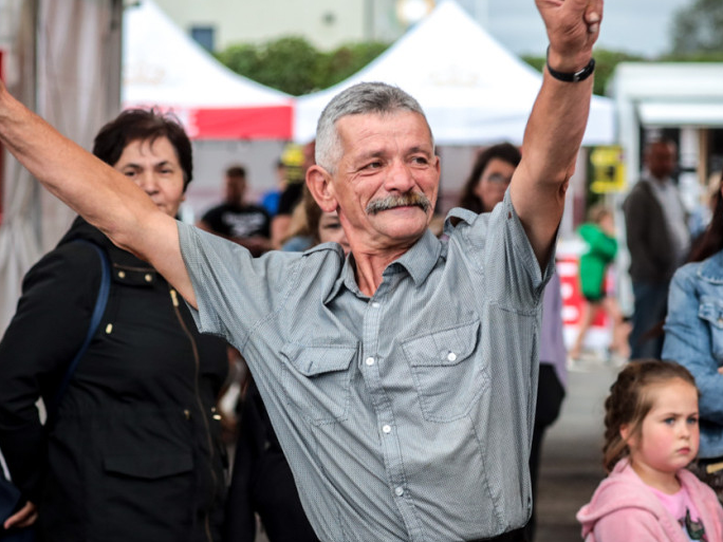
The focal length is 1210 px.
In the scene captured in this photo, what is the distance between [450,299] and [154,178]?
161 cm

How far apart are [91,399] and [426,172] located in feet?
4.68

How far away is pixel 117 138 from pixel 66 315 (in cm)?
67

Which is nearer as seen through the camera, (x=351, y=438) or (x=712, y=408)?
(x=351, y=438)

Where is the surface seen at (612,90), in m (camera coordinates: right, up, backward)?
(3.87, 2.79, -18.56)

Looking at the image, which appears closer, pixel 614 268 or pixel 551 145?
pixel 551 145

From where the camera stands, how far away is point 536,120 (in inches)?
87.1

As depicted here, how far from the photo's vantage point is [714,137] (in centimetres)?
1660

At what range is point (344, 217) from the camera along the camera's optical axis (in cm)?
264

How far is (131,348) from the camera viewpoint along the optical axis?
11.3ft

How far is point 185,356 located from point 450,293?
132cm

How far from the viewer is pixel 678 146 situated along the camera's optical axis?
16.6 metres

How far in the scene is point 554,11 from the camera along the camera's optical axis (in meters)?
2.09

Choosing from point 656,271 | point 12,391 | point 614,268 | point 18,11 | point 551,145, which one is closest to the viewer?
point 551,145

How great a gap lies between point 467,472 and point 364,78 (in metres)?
8.54

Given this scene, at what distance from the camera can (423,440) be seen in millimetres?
2342

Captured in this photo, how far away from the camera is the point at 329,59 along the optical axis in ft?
123

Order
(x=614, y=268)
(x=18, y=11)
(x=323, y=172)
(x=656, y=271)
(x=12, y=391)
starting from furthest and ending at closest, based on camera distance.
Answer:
(x=614, y=268) → (x=656, y=271) → (x=18, y=11) → (x=12, y=391) → (x=323, y=172)

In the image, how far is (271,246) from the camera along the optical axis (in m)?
8.52

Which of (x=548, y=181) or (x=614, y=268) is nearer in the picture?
(x=548, y=181)

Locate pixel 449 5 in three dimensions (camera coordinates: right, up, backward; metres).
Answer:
(0.82, 2.48, -11.28)

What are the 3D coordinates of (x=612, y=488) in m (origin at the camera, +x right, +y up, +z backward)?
(0.74, -0.64, -3.54)

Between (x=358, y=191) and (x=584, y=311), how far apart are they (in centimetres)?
1549
